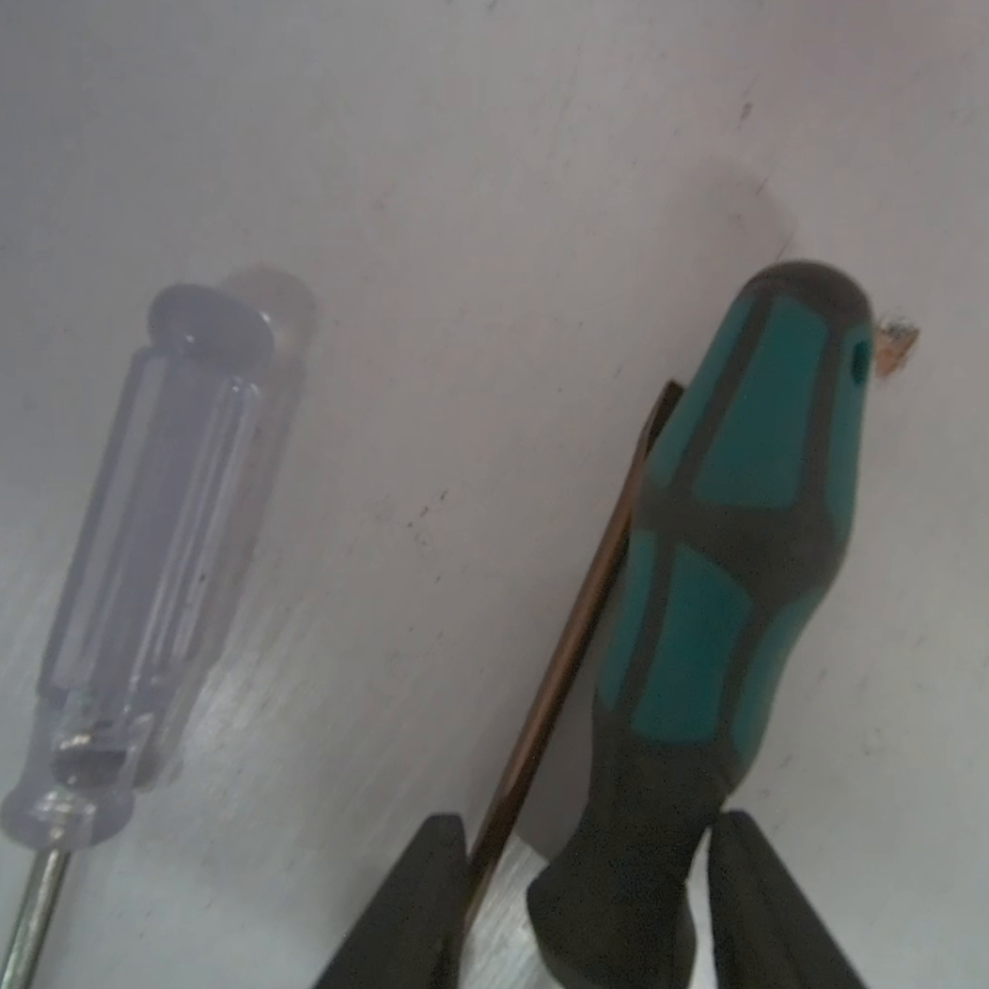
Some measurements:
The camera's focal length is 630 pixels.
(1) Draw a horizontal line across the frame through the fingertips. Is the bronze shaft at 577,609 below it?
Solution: No
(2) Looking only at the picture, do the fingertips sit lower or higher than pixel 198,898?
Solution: Higher
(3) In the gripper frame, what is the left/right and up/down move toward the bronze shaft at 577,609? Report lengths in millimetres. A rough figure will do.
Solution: Right by 6 millimeters / up by 19 millimeters
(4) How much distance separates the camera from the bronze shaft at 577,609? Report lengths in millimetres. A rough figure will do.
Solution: 105 millimeters
